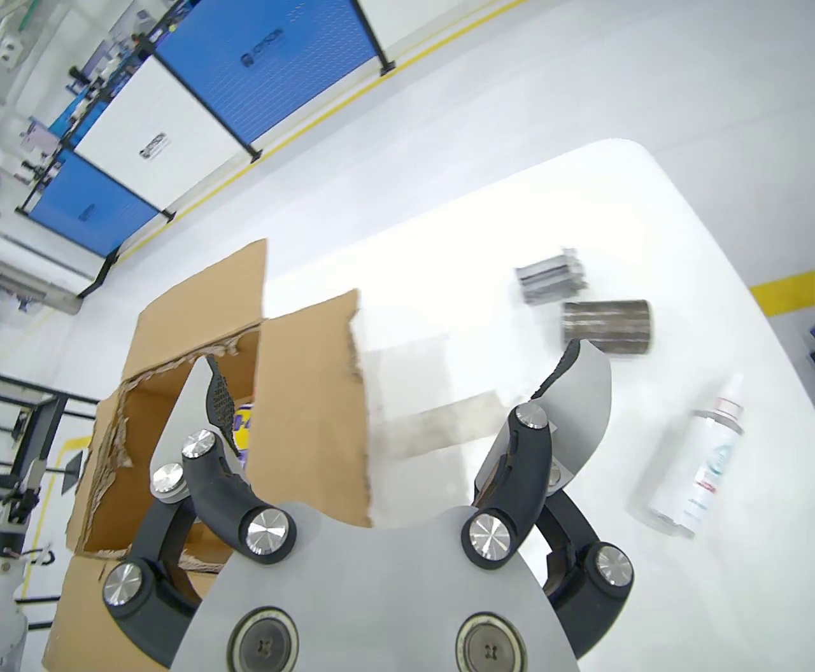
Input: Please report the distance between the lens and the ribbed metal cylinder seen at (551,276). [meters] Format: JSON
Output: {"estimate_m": 0.320}
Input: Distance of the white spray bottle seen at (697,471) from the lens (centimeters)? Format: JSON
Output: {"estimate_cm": 20.7}
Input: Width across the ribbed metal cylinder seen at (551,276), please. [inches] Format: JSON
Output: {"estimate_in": 2.6}
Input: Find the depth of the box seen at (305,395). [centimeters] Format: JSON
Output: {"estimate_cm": 26.9}
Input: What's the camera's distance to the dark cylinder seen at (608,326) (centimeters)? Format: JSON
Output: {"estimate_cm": 27.1}
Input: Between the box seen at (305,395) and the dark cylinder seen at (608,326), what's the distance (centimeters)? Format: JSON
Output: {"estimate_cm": 28.4}
